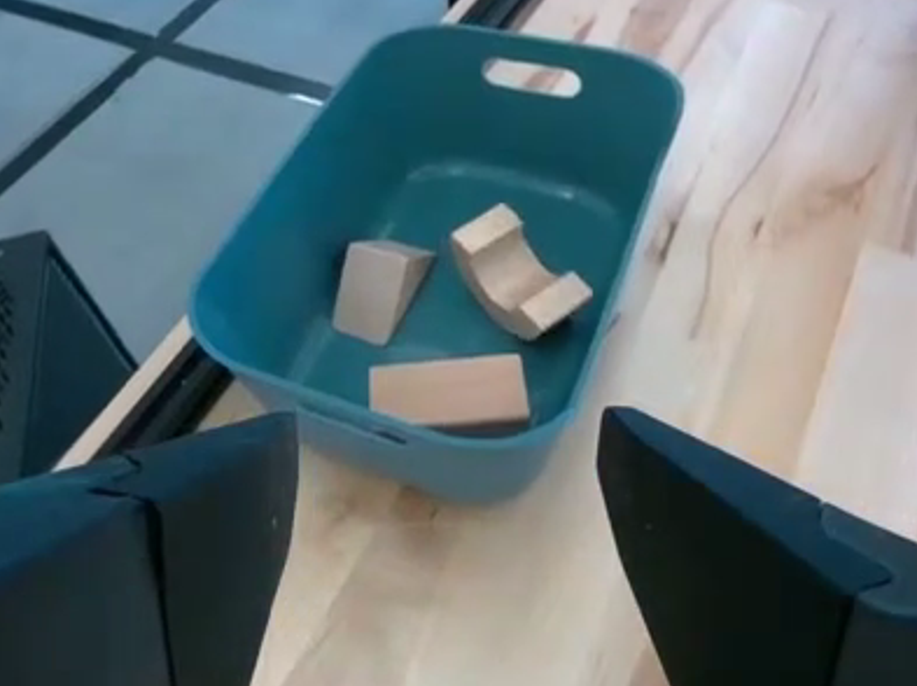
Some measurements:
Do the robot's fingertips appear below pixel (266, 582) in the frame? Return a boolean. false
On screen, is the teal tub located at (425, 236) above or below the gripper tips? above
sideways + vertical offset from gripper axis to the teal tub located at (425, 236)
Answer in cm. right 1.4 centimeters, then down 3.9 centimeters
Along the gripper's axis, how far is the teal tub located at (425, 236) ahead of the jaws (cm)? 27.7 centimeters
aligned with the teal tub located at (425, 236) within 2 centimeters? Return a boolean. false
